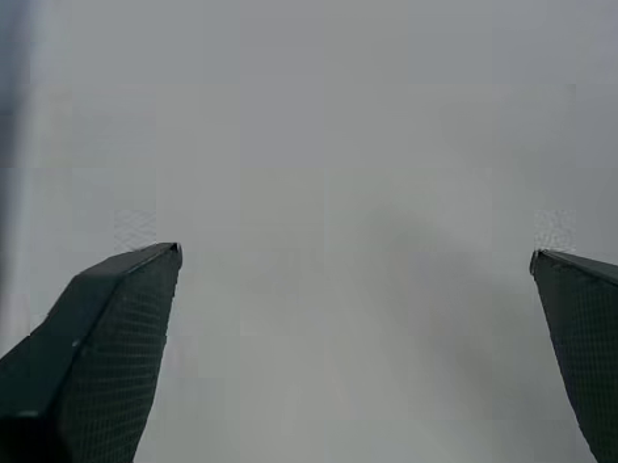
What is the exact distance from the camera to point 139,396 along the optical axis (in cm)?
8.1

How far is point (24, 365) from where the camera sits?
6.1cm

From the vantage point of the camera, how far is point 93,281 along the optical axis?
75mm

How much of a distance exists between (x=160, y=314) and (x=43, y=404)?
1.46 inches

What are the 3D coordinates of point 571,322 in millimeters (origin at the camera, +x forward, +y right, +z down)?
(87, 45, 16)

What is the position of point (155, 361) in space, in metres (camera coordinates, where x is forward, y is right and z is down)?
(0.090, -0.026, 0.022)

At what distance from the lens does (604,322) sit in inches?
3.04

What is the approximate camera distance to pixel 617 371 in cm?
7.3

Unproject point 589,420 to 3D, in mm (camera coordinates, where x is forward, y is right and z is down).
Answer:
(79, 44, 30)

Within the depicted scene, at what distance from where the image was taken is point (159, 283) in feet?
0.300

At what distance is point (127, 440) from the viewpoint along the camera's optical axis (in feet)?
0.247

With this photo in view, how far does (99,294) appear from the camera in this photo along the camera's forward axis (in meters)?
0.071

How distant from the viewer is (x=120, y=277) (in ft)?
0.247
